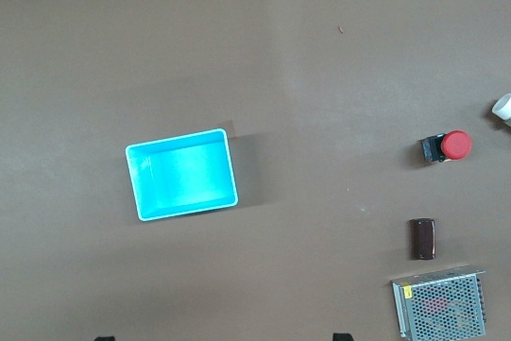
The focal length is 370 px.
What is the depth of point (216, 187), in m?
0.58
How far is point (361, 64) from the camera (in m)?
0.55
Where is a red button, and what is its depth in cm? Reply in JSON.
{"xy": [457, 144], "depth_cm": 48.4}
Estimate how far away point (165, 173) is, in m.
0.58
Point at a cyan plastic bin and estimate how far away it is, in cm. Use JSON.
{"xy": [182, 175], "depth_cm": 57.9}
